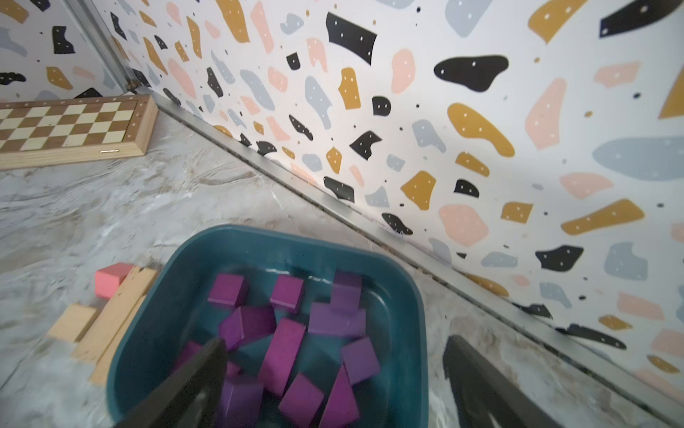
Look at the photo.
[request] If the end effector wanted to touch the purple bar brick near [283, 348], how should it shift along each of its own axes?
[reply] It's 5.4 cm left, 12.9 cm down and 9.2 cm forward in the gripper's frame.
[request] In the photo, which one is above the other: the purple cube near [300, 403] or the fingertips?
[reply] The fingertips appear above the purple cube near [300, 403] in the photo.
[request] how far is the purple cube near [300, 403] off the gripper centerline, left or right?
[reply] Roughly 3.2 cm left.
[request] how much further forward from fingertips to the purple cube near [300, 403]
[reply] Approximately 5.2 cm.
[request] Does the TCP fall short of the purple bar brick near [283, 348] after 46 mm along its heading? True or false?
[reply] True
